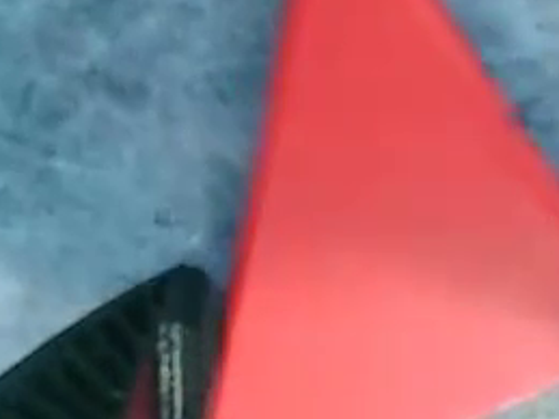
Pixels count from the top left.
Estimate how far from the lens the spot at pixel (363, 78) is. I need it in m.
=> around 0.095 meters
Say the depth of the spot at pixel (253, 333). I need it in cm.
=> around 11.4 centimeters
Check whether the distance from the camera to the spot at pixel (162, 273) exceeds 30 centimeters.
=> nope
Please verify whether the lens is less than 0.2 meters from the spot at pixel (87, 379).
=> yep
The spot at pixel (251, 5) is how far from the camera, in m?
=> around 0.099 meters
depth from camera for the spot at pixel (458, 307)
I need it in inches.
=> around 4.3 inches
